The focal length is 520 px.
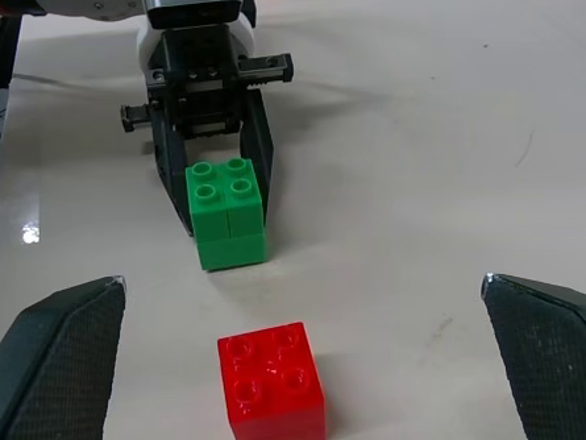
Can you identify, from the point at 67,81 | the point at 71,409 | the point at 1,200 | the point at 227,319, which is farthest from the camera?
the point at 67,81

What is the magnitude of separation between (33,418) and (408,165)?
24.0cm

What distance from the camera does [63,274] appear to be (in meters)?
0.238

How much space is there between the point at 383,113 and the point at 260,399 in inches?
8.03

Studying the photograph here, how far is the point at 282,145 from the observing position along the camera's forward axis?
29.3 centimetres

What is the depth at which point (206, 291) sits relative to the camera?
22.7 cm

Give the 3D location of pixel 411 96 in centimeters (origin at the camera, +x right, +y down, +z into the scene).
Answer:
(7.0, -7.3, 31.8)

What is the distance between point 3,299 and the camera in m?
0.231

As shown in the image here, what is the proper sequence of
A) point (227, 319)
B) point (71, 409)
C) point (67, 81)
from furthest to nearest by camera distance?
point (67, 81) > point (227, 319) > point (71, 409)

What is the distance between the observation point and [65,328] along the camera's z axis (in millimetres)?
70

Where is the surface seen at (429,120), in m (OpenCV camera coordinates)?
(0.077, -0.056, 0.301)

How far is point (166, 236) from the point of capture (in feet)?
0.823

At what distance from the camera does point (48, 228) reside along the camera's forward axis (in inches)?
10.21

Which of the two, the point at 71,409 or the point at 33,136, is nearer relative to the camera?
the point at 71,409

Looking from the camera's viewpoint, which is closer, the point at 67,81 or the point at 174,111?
the point at 174,111

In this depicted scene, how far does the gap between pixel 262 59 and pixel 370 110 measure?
76 mm

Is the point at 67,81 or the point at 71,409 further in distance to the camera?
the point at 67,81

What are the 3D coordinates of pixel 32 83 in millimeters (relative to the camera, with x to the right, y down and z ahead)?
(-185, -97, 359)

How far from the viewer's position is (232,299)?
223mm

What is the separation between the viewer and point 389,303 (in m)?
0.218

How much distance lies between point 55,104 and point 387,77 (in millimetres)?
216

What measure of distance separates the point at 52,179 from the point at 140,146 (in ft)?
0.173
